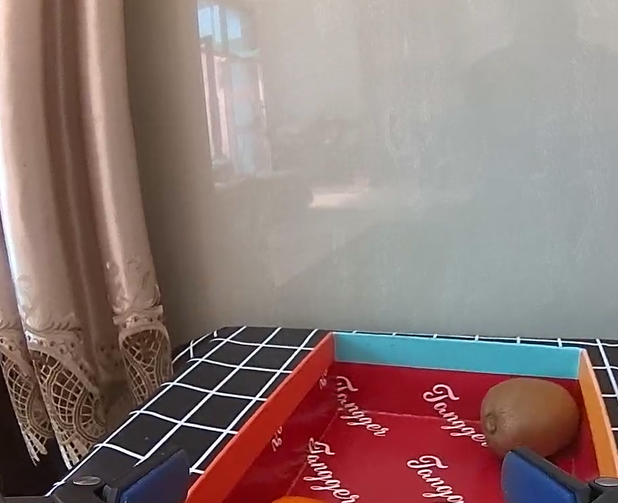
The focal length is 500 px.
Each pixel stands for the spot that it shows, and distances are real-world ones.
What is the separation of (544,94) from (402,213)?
0.610 ft

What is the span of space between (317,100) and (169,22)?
0.700 feet

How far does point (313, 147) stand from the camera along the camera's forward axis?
513 millimetres

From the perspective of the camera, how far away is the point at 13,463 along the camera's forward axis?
556 millimetres

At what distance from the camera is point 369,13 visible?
463 millimetres

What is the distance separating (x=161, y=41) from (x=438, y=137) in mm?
342

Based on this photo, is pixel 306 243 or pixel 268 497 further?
pixel 306 243

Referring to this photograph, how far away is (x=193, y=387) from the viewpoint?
1.288 ft

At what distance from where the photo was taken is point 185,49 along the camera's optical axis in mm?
539

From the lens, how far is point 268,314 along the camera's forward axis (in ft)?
1.880

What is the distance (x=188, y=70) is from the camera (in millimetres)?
543

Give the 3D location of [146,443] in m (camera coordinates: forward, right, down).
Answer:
(0.316, -0.115, 0.129)

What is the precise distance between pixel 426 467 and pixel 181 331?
1.399 ft

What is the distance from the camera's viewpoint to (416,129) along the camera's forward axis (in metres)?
0.474

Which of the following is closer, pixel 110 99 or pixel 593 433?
pixel 593 433

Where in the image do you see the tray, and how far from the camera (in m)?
(454, 355), 0.303 m

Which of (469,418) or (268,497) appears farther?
(469,418)

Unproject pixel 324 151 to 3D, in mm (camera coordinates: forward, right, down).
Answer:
(511, 15, -104)
